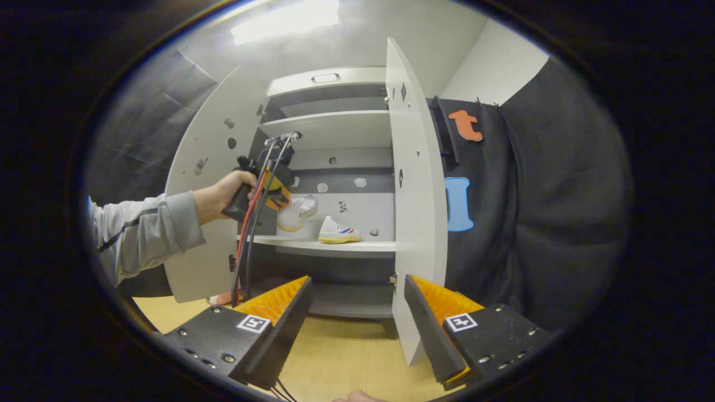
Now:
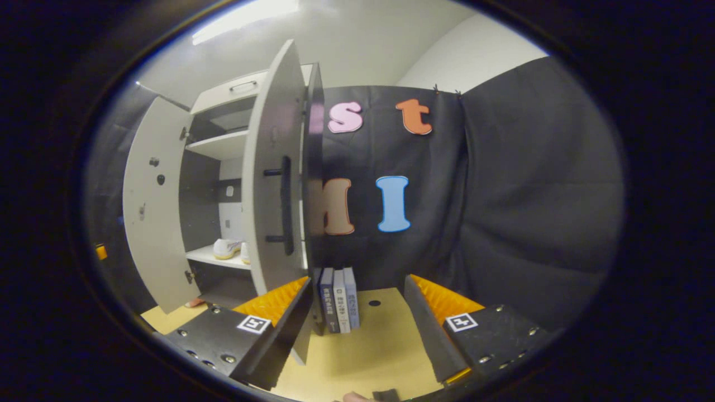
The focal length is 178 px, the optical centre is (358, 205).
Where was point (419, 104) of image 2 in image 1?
[468, 115]
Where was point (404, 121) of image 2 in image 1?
[459, 129]
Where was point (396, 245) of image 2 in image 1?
[462, 245]
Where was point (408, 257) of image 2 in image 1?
[472, 256]
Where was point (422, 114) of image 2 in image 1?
[472, 123]
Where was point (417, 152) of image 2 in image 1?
[473, 157]
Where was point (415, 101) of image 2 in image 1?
[464, 112]
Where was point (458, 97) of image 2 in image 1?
[497, 109]
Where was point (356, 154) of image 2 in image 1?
hidden
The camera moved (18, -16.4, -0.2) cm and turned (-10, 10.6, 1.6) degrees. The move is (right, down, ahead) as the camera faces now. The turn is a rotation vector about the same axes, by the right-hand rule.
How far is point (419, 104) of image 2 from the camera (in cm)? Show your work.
Match in image 1: (468, 115)
Lens distortion: too large to triangulate
Depth by eye: about 86.0 cm
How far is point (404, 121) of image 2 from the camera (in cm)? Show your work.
Match in image 1: (459, 129)
Lens distortion: too large to triangulate
Depth by eye: about 86.7 cm
